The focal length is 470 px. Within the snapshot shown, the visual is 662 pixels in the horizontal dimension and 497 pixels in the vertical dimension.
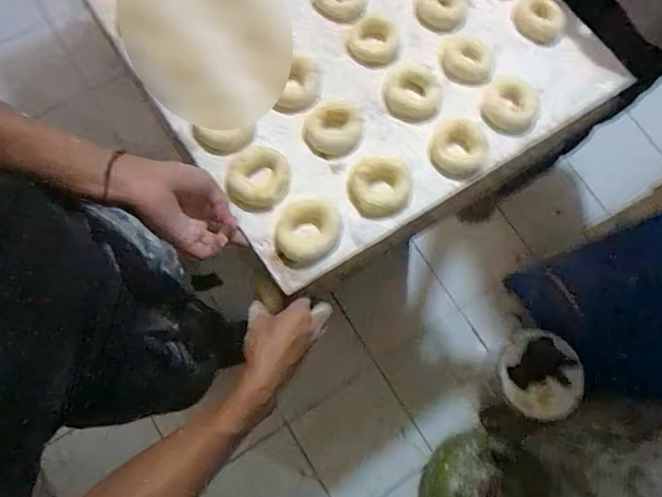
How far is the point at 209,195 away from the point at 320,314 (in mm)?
180

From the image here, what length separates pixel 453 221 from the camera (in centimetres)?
146.8

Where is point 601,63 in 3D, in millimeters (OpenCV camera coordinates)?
(381, -261, 665)

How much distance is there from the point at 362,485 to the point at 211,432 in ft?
3.410

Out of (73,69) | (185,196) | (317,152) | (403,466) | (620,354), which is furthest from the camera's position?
(73,69)

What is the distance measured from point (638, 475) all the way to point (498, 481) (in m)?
0.392

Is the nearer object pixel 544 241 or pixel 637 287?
pixel 637 287

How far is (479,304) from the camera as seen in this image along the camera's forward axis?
1399 mm

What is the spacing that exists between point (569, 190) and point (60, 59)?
5.283ft

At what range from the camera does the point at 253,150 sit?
21.45 inches

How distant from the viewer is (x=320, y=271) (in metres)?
0.504

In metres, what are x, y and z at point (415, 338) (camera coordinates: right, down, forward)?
(0.258, 0.276, 1.441)

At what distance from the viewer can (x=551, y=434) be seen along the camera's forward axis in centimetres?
117.4

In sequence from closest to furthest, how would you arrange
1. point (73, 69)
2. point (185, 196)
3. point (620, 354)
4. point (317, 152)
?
point (185, 196)
point (317, 152)
point (620, 354)
point (73, 69)

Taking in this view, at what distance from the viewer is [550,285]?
4.298 feet

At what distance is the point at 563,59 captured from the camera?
2.172ft

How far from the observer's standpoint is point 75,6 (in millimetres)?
1535

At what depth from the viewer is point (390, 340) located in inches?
57.28

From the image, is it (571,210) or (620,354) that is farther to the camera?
(571,210)

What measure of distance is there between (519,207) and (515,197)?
1.25 inches

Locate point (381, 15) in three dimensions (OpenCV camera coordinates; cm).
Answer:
(6.8, -31.1, 63.0)

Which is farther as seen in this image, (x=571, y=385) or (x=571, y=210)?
(x=571, y=210)

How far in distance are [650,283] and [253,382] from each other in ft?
3.584
